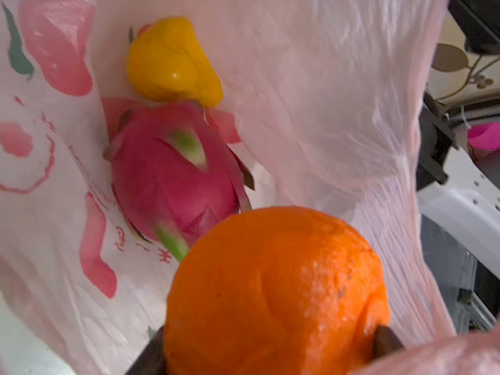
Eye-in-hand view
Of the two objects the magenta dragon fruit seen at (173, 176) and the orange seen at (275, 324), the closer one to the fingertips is the orange.
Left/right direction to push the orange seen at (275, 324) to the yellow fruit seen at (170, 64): left.
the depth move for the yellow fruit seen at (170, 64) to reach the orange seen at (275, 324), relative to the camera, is closer
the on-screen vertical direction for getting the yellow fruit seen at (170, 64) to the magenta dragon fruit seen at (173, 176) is down
